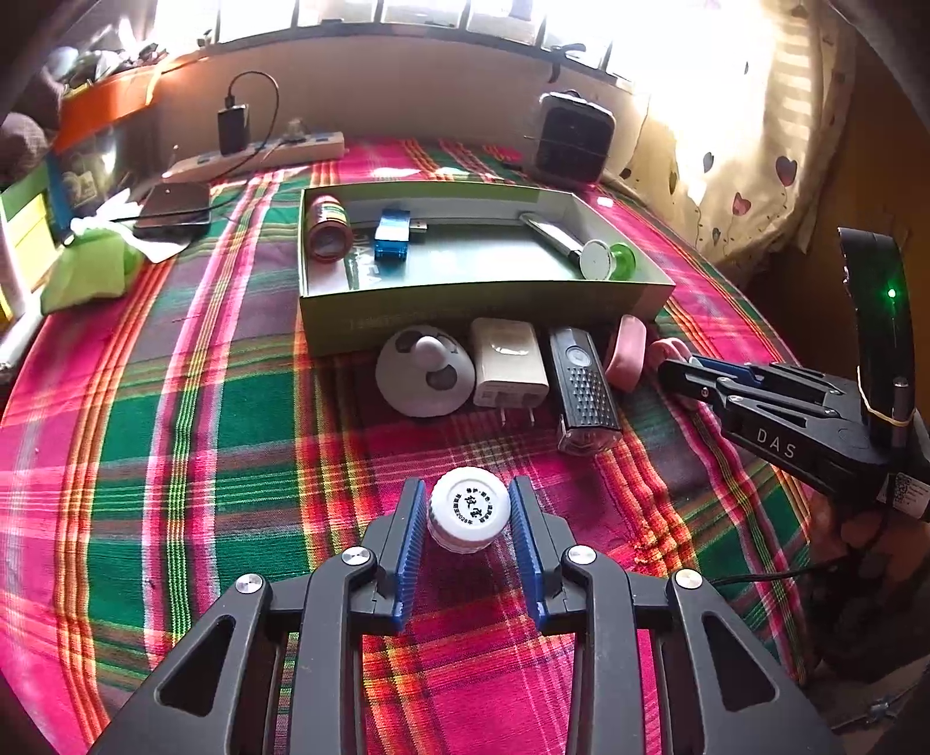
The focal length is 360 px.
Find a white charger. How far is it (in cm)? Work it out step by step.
Location: (505, 347)
Edge pixels: (475, 370), (544, 367)
Size in pixels = √((544 − 475)² + (370 − 367)²) = 69 px
Actual size ≈ 3.2 cm
Distance = focal length × actual size ÷ size in pixels = 360 × 3.2 ÷ 69 = 16.7 cm
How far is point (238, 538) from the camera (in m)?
0.10
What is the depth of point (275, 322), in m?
0.17
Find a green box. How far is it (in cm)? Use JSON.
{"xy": [479, 263], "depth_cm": 23.6}
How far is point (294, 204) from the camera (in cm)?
26.3
